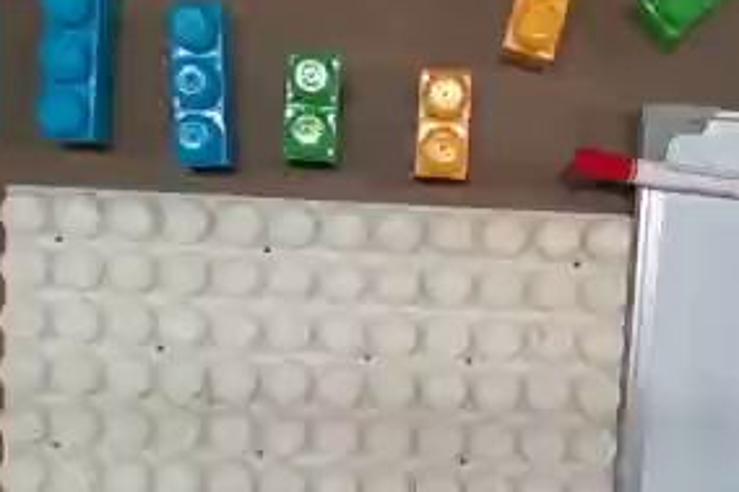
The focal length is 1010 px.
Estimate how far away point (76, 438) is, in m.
0.606
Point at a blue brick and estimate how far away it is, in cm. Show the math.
Position in the image: (201, 76)
Opposite edges: (194, 0), (204, 167)
Size in pixels = √((204 − 194)² + (167 − 0)²) = 167 px
Real size ≈ 9.3 cm
Depth = focal length × real size ÷ size in pixels = 1010 × 9.3 ÷ 167 = 56.2 cm
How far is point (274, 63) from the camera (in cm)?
62.3
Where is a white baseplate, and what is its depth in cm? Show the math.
Position in the image: (310, 428)
Opposite edges: (0, 419), (611, 449)
Size in pixels = √((611 − 0)² + (449 − 419)²) = 612 px
Real size ≈ 36.9 cm
Depth = focal length × real size ÷ size in pixels = 1010 × 36.9 ÷ 612 = 60.9 cm
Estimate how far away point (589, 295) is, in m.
0.608
